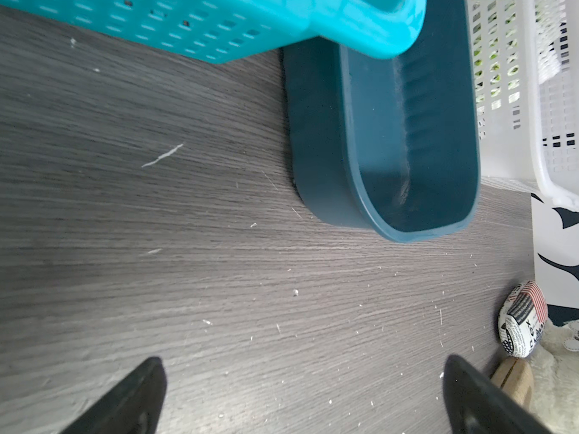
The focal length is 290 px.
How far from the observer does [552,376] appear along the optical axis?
1.322 ft

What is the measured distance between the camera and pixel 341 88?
13.6cm

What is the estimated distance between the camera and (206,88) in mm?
163

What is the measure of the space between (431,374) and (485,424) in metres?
0.26

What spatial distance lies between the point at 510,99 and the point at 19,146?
0.31 meters

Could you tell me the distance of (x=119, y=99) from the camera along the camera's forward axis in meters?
0.14

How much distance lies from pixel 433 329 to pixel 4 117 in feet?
1.18

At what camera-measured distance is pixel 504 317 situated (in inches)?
15.42

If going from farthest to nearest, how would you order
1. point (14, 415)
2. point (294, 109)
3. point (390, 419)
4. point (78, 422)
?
point (390, 419)
point (294, 109)
point (14, 415)
point (78, 422)

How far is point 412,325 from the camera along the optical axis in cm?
27.7

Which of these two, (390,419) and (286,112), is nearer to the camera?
(286,112)

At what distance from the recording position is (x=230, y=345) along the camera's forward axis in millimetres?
165

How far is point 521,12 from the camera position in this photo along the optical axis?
0.21 metres

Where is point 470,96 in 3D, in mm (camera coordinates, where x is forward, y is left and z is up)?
(230, -151, 94)

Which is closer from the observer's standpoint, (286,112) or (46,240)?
(46,240)

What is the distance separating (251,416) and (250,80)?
0.19m

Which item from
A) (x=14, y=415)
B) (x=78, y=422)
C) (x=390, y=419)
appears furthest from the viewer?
(x=390, y=419)

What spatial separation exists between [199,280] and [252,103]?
0.11 m

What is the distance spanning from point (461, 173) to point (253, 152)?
0.18m

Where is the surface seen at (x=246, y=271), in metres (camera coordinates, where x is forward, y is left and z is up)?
(0.173, 0.026, -0.030)

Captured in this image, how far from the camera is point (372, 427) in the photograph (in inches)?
9.24

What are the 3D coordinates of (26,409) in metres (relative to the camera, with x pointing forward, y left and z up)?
(0.114, 0.101, -0.069)

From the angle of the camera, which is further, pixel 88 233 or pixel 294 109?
pixel 294 109
